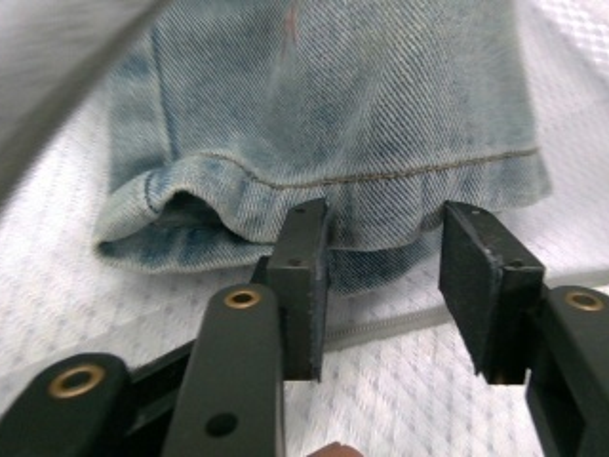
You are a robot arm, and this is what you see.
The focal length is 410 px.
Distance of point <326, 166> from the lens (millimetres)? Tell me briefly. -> Its depth is about 119 mm.
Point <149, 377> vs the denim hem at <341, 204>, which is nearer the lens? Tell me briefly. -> point <149, 377>
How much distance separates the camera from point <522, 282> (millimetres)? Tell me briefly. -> Somewhere near 75 mm.
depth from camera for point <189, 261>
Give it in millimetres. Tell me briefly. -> Approximately 128 mm.
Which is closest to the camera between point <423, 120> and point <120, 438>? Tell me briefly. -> Point <120, 438> is nearer the lens.
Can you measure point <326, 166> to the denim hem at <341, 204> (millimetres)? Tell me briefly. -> ~12 mm
